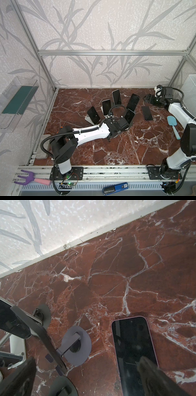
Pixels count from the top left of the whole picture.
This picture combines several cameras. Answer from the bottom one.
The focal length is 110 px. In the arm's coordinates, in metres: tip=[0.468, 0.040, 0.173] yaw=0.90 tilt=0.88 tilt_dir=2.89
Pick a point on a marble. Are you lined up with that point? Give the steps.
Marble: pixel (171, 276)
Going straight down, the gripper lands at: (120, 348)
Error right in the image ≈ 0.111 m
Error up in the image ≈ 0.130 m
Image right, in the arm's axes = (cos(yaw), sin(yaw)) = (cos(0.90), sin(0.90)) = (0.622, 0.783)
Image up, in the arm's axes = (-sin(yaw), cos(yaw)) = (-0.783, 0.622)
Move = error right · image right + error up · image up = 0.111 · (0.622, 0.783) + 0.130 · (-0.783, 0.622) = (-0.033, 0.168) m
New position = tip + move = (0.468, 0.040) + (-0.033, 0.168) = (0.435, 0.208) m
Length of the move = √((-0.033)² + 0.168²) = 0.171 m
Lined up (within 0.02 m)? 0.171 ≥ 0.02, so no
